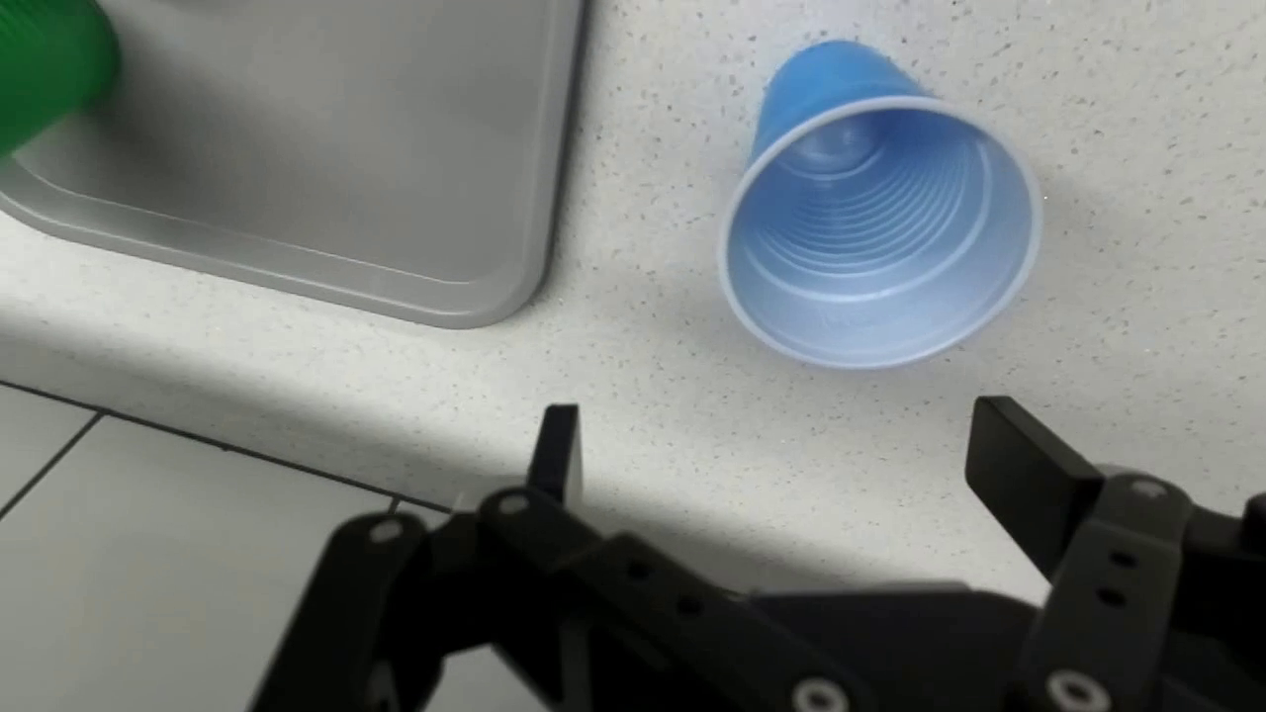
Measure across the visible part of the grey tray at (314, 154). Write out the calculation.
Actual size ~ 22.2 cm
Edge pixels: (104, 102), (559, 170)
Size in the image = sqrt((559 - 104)**2 + (170 - 102)**2) = 460 px
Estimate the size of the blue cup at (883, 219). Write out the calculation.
Actual size ~ 8.8 cm
Edge pixels: (745, 174), (1030, 268)
Size in the image = sqrt((1030 - 745)**2 + (268 - 174)**2) = 300 px
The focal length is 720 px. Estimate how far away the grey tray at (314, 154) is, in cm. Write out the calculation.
Distance = focal length * actual size / size in the image = 720 * 22.2 / 460 = 34.7 cm
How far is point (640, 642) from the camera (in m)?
0.082
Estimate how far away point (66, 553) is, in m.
0.416
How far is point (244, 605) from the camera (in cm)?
42.5
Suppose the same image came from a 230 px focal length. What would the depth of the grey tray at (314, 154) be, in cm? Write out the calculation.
Distance = focal length * actual size / size in the image = 230 * 22.2 / 460 = 11.1 cm
